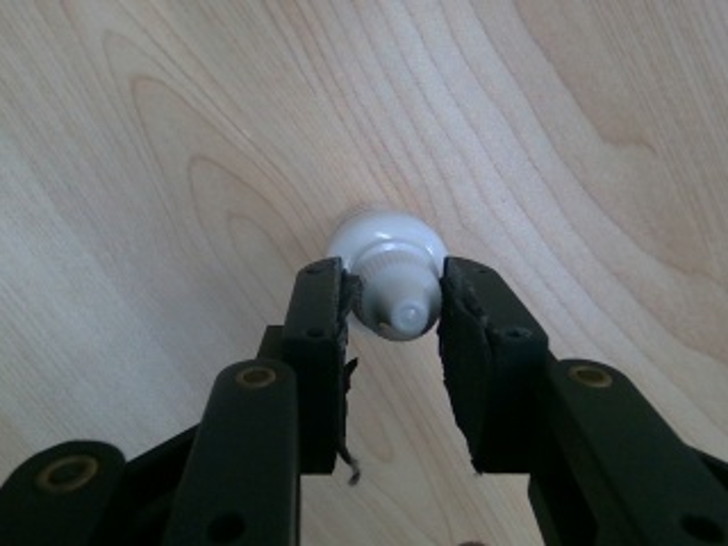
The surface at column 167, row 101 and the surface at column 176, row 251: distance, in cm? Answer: Straight line: 4.7 cm.
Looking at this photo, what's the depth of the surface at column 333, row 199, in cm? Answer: Close to 16.1 cm.
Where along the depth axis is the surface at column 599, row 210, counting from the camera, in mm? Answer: About 167 mm.
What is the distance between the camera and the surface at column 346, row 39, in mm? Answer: I'd estimate 152 mm.
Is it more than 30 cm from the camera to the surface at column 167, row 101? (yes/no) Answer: no
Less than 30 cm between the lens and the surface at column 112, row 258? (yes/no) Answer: yes
